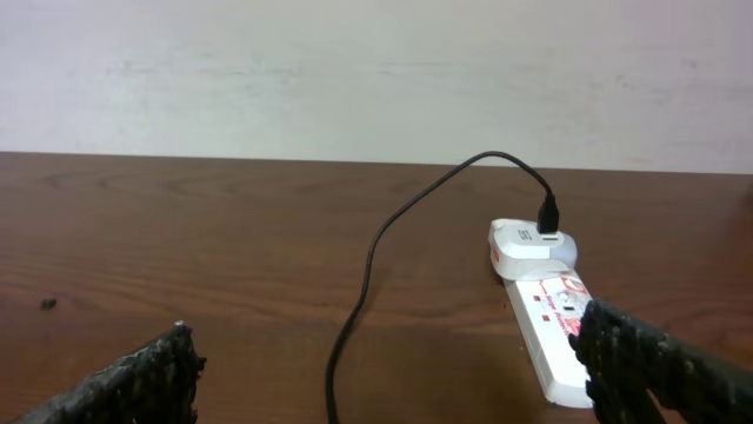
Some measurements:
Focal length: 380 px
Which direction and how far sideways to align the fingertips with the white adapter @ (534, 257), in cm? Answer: 13.5 right
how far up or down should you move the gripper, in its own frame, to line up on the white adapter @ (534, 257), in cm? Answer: 9.8 down
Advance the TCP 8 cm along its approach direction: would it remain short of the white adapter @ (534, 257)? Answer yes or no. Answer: yes
